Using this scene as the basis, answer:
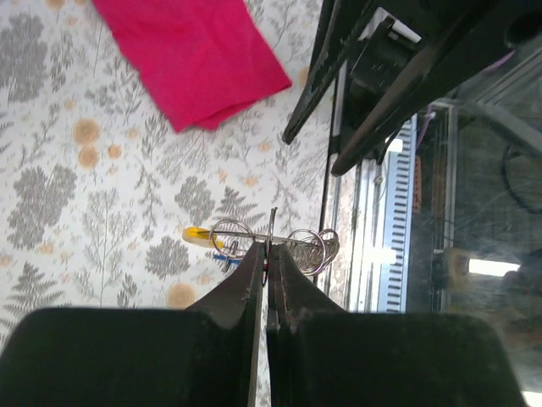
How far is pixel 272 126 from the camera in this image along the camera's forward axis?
50.6 cm

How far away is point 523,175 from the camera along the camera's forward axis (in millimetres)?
692

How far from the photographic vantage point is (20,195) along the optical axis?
0.472 m

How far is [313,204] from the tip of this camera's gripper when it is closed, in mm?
345

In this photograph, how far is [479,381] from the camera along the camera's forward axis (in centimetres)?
2.9

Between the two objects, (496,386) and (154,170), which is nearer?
(496,386)

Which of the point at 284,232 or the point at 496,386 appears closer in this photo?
the point at 496,386

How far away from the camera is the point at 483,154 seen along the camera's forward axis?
69.9 centimetres

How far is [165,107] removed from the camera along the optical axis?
48.7 cm

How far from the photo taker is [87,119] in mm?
496

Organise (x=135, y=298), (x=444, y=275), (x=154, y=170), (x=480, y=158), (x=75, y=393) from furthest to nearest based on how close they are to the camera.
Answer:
(x=480, y=158)
(x=444, y=275)
(x=154, y=170)
(x=135, y=298)
(x=75, y=393)

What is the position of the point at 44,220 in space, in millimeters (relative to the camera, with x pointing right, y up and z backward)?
(-328, -17, -467)

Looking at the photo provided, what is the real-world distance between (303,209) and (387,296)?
172 mm

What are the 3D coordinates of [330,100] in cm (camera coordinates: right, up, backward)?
(9.1, 17.0, -51.9)

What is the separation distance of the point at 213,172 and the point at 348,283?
25.3cm

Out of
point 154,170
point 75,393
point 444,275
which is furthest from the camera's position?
point 444,275

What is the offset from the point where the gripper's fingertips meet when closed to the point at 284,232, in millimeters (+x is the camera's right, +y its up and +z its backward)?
(21, -17, -329)

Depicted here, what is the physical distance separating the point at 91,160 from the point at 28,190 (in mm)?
99

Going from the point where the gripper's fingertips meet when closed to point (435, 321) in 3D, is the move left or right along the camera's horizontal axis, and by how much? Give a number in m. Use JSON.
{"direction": "right", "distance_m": 0.020}

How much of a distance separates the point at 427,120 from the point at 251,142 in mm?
281

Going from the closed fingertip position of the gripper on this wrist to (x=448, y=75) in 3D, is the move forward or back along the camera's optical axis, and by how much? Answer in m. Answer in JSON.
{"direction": "back", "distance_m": 0.039}

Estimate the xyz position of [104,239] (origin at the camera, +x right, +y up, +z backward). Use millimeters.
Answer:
(-240, -45, -465)

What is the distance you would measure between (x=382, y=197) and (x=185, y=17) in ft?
1.345

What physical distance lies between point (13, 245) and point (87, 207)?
113mm

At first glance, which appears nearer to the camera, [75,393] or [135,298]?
[75,393]

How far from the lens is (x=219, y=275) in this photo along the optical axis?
0.463m

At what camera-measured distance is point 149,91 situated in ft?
1.624
